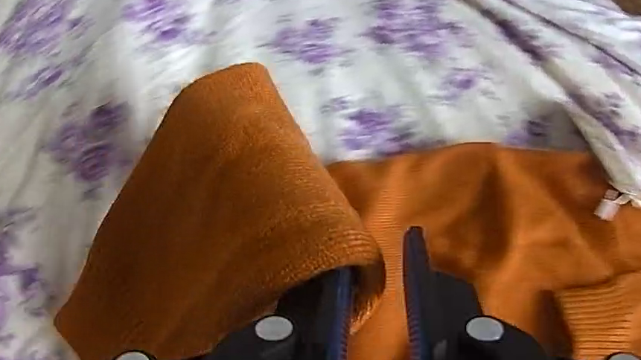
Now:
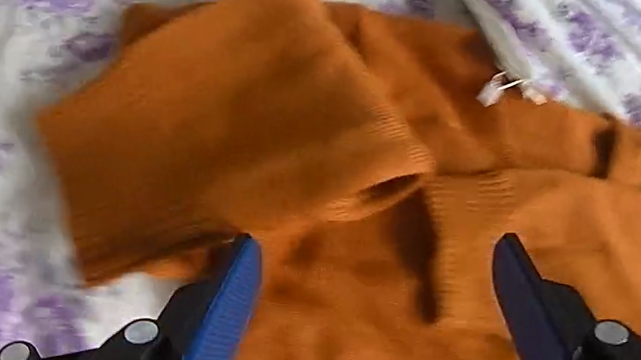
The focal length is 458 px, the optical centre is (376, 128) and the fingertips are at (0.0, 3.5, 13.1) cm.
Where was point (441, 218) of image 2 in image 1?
[575, 329]
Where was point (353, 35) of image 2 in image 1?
[487, 173]
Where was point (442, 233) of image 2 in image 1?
[577, 340]
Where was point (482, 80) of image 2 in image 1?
[598, 197]
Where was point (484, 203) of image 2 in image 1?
[607, 309]
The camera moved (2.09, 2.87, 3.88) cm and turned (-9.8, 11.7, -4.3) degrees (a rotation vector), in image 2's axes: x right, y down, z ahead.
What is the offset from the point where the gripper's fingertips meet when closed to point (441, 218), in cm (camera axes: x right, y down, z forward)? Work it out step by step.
Match in image 1: (575, 329)
Lens distortion: too large to triangulate
Depth ≈ 17.3 cm
Right of the camera = (x − centre x) × depth ÷ focal length = (441 − 376) × 17.3 ÷ 458 = 2.5 cm
Down from the camera = (y − centre y) × depth ÷ focal length = (218 − 128) × 17.3 ÷ 458 = 3.4 cm
Offset = (right, down, depth) − fingertips = (2.5, 3.4, 17.3) − (0.0, 3.5, 13.1) = (2.5, -0.1, 4.2) cm
If I closed now, would that point be between the fingertips? no
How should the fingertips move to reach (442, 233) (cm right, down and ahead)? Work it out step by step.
Match in image 1: (577, 340)
Lens distortion: too large to triangulate
Depth ≈ 16.8 cm
Right of the camera = (x − centre x) × depth ÷ focal length = (442 − 376) × 16.8 ÷ 458 = 2.4 cm
Down from the camera = (y − centre y) × depth ÷ focal length = (233 − 128) × 16.8 ÷ 458 = 3.9 cm
Offset = (right, down, depth) − fingertips = (2.4, 3.9, 16.8) − (0.0, 3.5, 13.1) = (2.4, 0.4, 3.7) cm
If I closed now, would that point be between the fingertips? no
